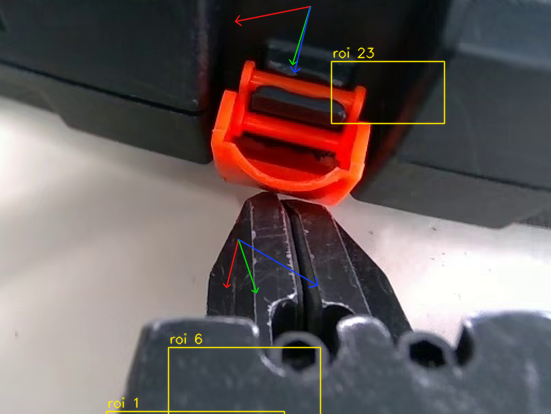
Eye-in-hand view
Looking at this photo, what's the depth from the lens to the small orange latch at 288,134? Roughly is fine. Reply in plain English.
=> 8 cm from the camera.
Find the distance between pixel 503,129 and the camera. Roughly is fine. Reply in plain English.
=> I'd estimate 7 cm.
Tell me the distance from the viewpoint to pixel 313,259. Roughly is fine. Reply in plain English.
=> Estimated at 7 cm.
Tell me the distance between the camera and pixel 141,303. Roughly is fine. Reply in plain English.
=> I'd estimate 10 cm.
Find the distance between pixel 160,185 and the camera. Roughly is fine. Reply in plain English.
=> I'd say 11 cm.
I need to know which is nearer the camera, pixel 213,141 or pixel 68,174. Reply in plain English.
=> Pixel 213,141 is in front.
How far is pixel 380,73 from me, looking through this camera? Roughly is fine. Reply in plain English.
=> The depth is 7 cm.
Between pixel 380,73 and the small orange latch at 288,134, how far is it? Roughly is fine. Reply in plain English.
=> Around 2 cm.
